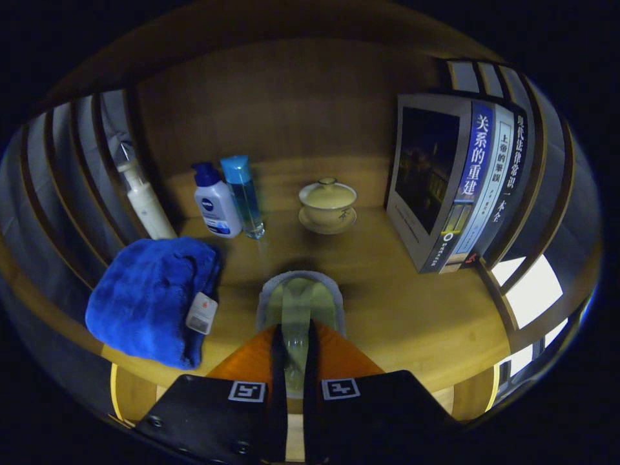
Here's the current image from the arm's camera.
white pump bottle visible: yes
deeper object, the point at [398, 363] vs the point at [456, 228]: the point at [456, 228]
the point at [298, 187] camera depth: 35cm
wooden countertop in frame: yes
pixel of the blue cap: [205, 175]
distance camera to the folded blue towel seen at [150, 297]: 15cm
